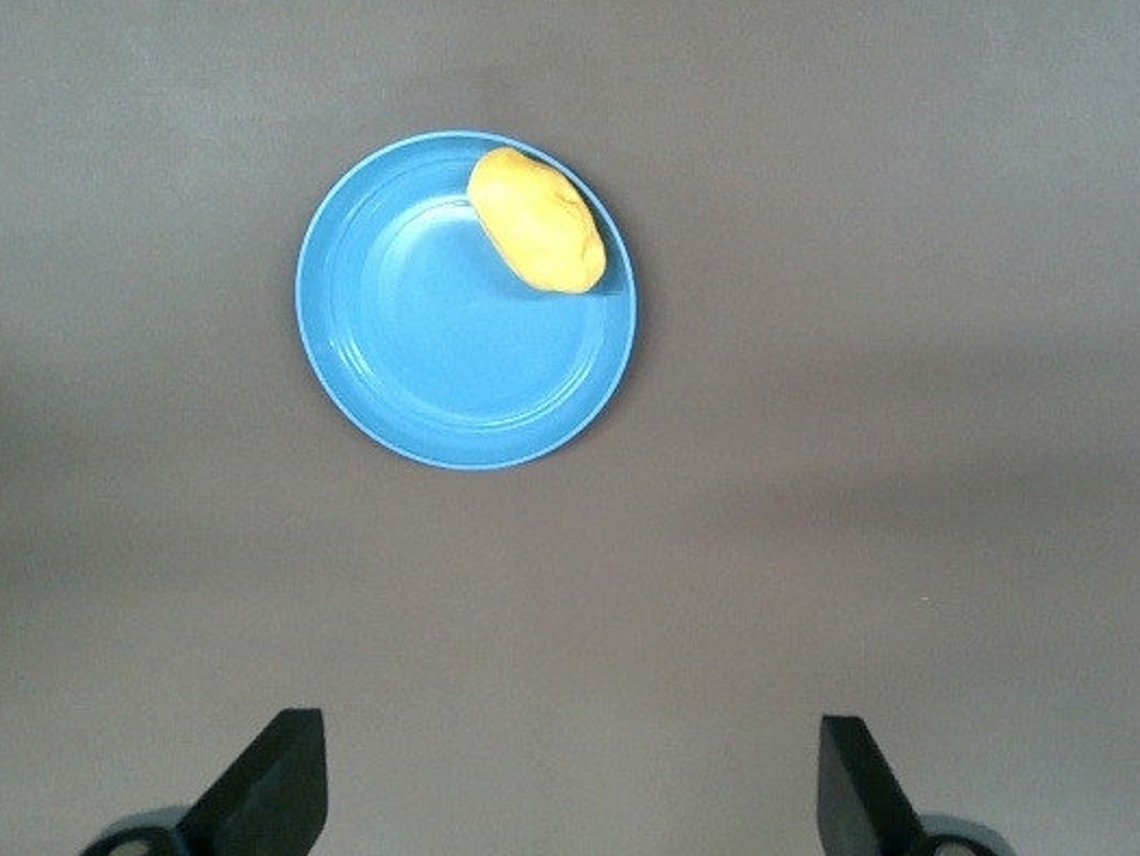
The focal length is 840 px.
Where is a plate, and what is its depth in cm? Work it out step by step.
Position in the image: (437, 368)
Endpoints: (296, 300), (637, 300)
Apparent size = 637 − 296 = 341 px
Actual size ≈ 20.0 cm
Distance = focal length × actual size / apparent size = 840 × 20.0 / 341 = 49.3 cm
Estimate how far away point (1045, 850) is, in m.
0.62
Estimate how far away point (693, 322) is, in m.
0.52
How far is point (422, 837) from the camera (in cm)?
61.1
